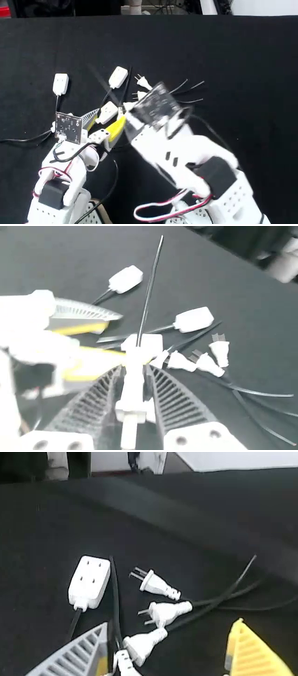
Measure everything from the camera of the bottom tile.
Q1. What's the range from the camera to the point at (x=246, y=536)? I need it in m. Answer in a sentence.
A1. The point at (x=246, y=536) appears at a camera distance of 0.408 m.

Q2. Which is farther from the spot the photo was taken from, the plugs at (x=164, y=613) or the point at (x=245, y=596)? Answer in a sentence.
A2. Looking at the plugs at (x=164, y=613) and the point at (x=245, y=596), the one further back is the point at (x=245, y=596).

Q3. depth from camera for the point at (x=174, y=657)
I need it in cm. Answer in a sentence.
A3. The depth of the point at (x=174, y=657) is 26.7 cm.

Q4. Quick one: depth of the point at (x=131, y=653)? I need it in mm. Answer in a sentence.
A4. The point at (x=131, y=653) appears at a camera distance of 252 mm.

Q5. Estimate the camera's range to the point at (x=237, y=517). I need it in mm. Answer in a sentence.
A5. Measured from the camera, the point at (x=237, y=517) is 438 mm away.

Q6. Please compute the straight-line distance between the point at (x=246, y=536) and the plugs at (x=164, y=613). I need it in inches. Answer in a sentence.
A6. A string stretched from the point at (x=246, y=536) to the plugs at (x=164, y=613) would measure 7.2 in.

